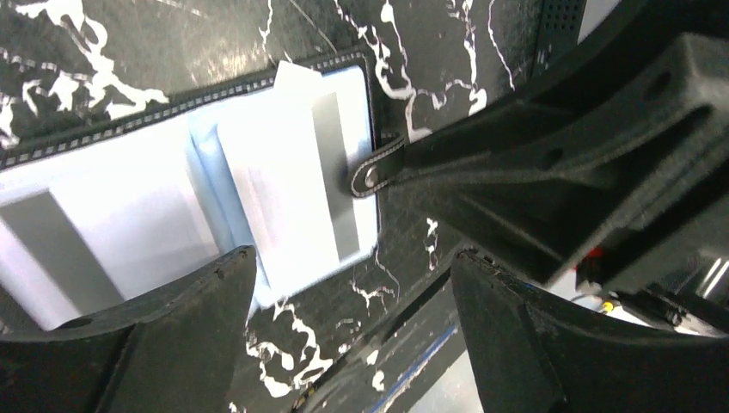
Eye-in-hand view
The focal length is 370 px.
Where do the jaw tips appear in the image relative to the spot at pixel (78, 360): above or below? Above.
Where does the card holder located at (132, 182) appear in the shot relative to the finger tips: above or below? Above.
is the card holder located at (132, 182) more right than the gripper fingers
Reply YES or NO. NO.
